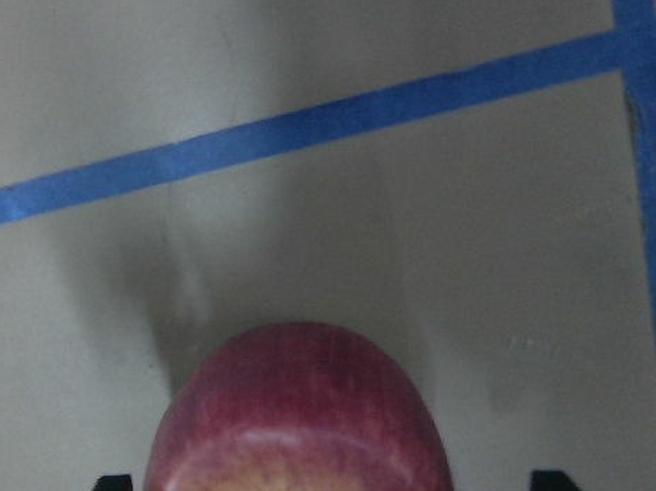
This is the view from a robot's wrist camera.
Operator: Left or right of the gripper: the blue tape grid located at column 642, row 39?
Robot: Right.
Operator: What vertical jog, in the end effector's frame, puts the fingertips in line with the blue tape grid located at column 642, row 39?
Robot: Up: 11.0 centimeters.
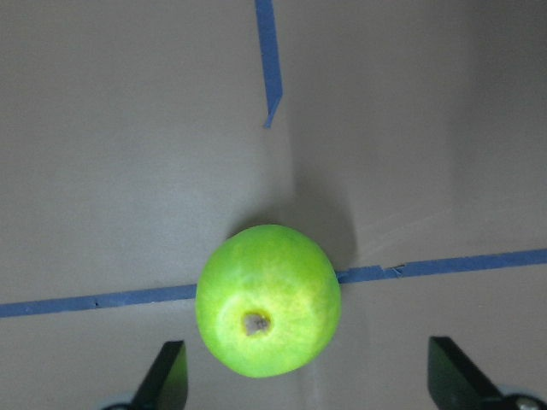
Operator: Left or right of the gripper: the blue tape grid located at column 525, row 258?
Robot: Right.
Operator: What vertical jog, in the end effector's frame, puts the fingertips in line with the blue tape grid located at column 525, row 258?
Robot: Up: 1.5 centimeters.
